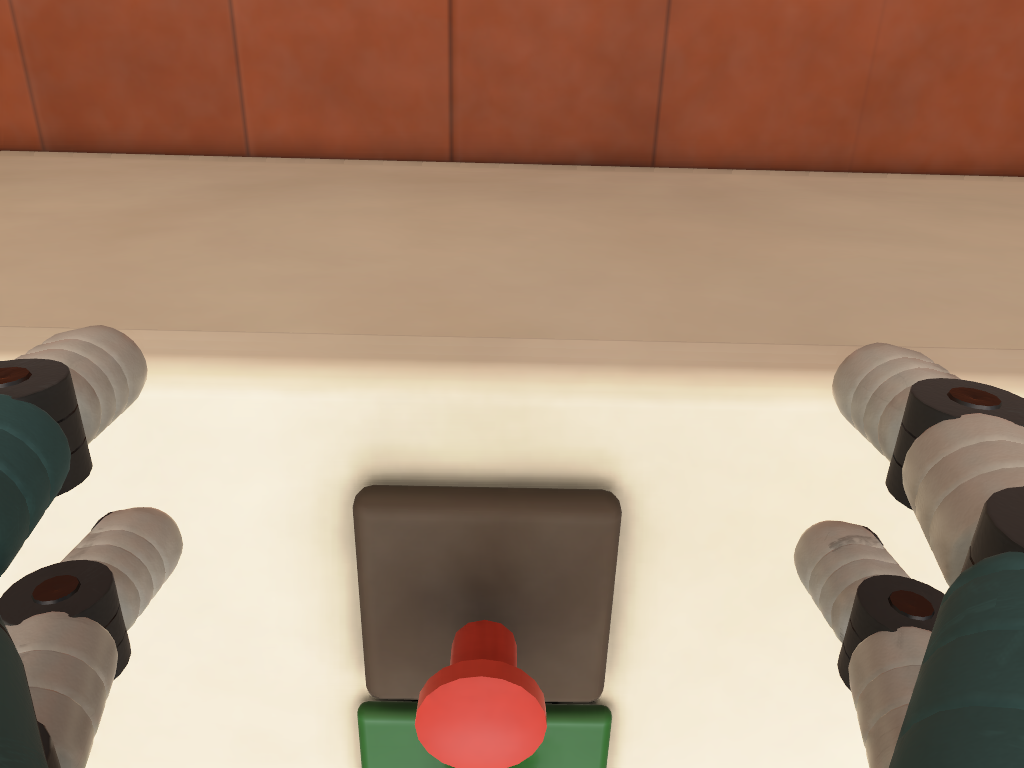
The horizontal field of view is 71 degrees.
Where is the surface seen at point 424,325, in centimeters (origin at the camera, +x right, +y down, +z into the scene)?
(-4.9, -3.3, 40.6)

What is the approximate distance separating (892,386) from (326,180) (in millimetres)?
858

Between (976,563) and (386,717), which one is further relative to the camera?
(386,717)

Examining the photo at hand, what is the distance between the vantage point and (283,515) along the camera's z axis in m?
0.24

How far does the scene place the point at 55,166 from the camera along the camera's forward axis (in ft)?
3.06

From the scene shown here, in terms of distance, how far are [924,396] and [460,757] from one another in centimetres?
15.8

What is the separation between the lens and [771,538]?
24.3 cm

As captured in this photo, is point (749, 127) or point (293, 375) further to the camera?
point (749, 127)

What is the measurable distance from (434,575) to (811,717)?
0.16 metres

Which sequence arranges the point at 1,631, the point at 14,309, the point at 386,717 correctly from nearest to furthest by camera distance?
the point at 1,631, the point at 386,717, the point at 14,309

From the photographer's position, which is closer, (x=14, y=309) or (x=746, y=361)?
(x=746, y=361)

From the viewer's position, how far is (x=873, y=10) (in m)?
1.00

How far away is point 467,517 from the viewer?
22.3cm

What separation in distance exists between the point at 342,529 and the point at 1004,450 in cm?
19.6

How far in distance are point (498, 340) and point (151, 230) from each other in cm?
48.4

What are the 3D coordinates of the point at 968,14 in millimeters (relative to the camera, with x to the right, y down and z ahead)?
(632, -511, 1002)

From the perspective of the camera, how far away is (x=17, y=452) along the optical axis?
0.09 m

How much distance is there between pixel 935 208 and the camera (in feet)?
2.65

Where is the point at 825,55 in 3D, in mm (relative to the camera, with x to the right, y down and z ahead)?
(443, -464, 1022)

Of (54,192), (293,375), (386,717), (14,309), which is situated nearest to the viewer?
(293,375)

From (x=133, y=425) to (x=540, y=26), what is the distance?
0.95 metres

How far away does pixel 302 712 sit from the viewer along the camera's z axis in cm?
27.4

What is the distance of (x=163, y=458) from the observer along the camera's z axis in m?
0.23
